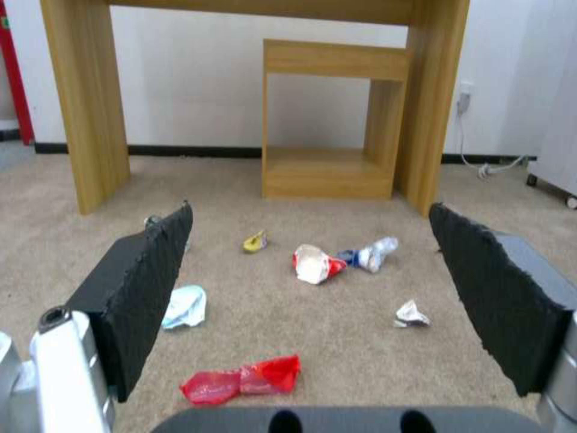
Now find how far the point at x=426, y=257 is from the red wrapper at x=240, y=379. approximately 693 millimeters
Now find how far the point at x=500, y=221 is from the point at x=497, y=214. approximately 62 millimeters
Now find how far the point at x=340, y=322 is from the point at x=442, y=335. approximately 243 millimeters
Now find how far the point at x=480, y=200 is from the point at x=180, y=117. approximately 1583 millimeters
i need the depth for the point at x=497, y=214 approximately 1248 millimeters
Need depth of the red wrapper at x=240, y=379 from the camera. approximately 535 millimeters
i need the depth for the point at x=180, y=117 approximately 1590 millimeters
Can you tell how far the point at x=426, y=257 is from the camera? approximately 944 millimeters
